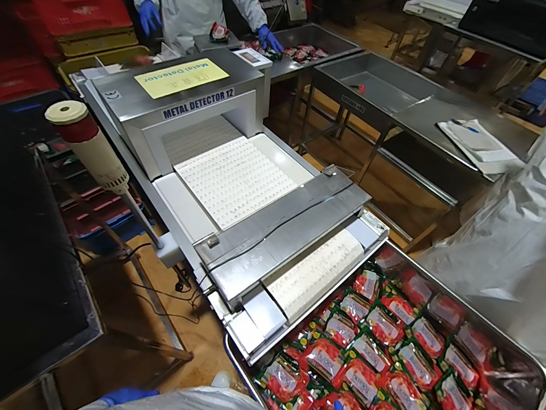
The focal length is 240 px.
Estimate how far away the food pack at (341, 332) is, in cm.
86.5
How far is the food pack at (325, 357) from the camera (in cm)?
81.6
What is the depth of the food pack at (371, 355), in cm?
82.0
